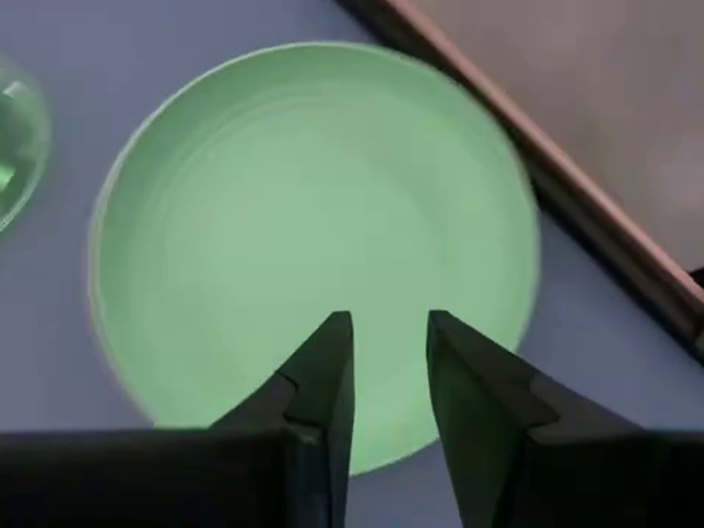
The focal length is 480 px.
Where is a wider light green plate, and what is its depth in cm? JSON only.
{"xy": [317, 192], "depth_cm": 30.8}
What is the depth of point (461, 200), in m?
0.284
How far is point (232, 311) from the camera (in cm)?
28.5
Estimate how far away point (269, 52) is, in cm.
29.9
